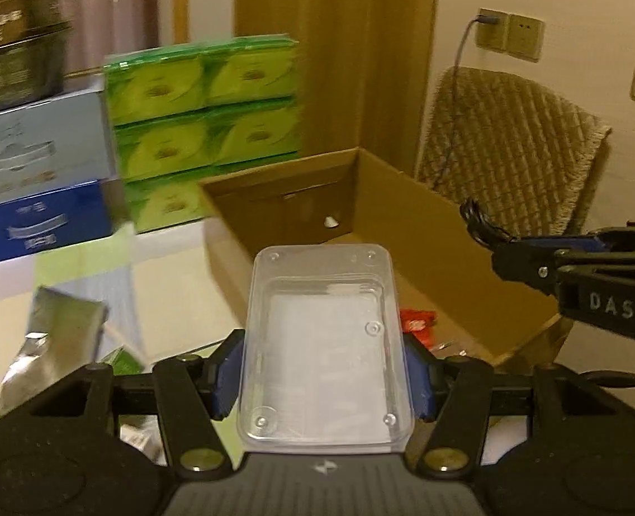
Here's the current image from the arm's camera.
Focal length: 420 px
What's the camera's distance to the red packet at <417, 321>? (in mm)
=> 415 millimeters
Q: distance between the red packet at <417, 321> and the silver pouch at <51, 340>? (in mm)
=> 357 millimeters
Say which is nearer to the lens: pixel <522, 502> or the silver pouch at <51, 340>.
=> pixel <522, 502>
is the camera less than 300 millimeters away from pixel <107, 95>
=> no
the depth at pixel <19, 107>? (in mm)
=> 403 millimeters
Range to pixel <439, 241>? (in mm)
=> 431 millimeters
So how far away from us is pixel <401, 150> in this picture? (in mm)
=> 1001 millimeters
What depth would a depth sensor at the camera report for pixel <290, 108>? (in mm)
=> 544 millimeters
